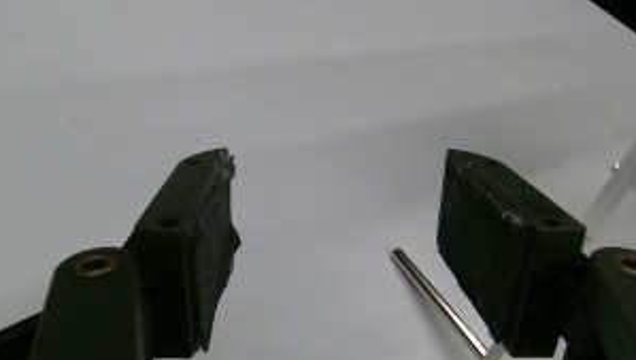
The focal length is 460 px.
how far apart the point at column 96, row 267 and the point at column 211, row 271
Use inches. Somewhere around 0.8 in.
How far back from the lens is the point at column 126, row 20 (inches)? Roughly 10.9 in.
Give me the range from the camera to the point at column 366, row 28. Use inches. 14.3 in or so.
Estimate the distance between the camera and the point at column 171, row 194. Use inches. Approximately 3.3 in.
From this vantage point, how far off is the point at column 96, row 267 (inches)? Somewhere near 2.8 in.
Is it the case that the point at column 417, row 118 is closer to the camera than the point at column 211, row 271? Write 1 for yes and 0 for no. 0
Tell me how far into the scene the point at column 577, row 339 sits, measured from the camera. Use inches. Depth: 3.0 in.
